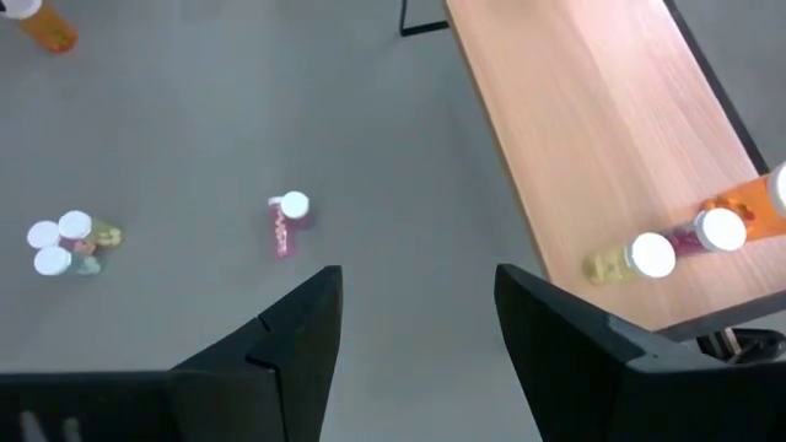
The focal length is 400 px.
- If we only count the gripper's forward direction, how far is the orange bottle @ <754, 198> from the fingertips? In cm, please. Round it.
= 15
- What is the current distance between the fingertips and the small bottle @ <642, 258>? In cm, please. Round it.
= 18
- Could you estimate how far the white cap @ <721, 232> is from the camera? In cm, please. Round it.
= 24
- does the gripper need to shift right to line up with the white cap @ <721, 232>
= yep
